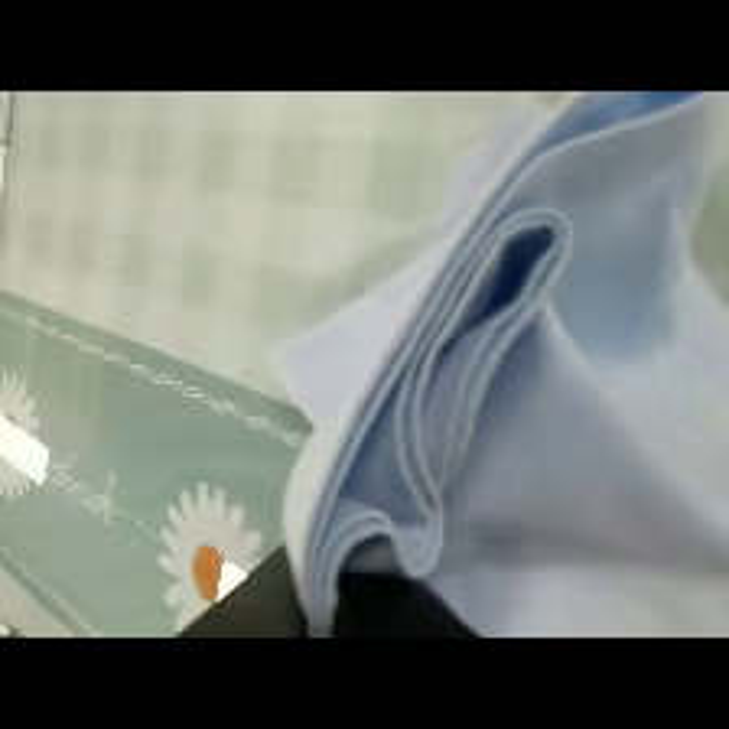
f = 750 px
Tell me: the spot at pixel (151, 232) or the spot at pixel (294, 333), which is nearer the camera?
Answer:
The spot at pixel (294, 333)
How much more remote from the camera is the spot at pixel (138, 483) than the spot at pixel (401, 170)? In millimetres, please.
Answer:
Roughly 190 millimetres
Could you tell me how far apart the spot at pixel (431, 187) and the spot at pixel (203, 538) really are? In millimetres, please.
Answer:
Roughly 294 millimetres
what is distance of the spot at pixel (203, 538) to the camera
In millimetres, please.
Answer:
Roughly 540 millimetres
